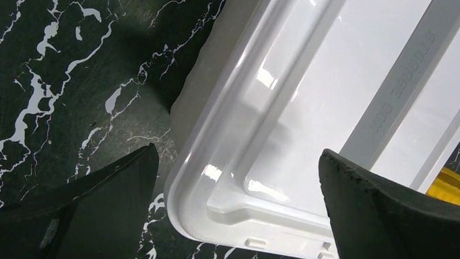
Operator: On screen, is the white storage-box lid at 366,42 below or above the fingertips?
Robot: above
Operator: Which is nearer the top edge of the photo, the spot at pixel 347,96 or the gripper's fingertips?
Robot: the spot at pixel 347,96
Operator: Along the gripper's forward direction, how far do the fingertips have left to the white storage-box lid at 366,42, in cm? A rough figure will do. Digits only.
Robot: 6
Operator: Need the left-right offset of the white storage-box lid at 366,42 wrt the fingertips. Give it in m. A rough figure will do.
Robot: 0.08 to the right
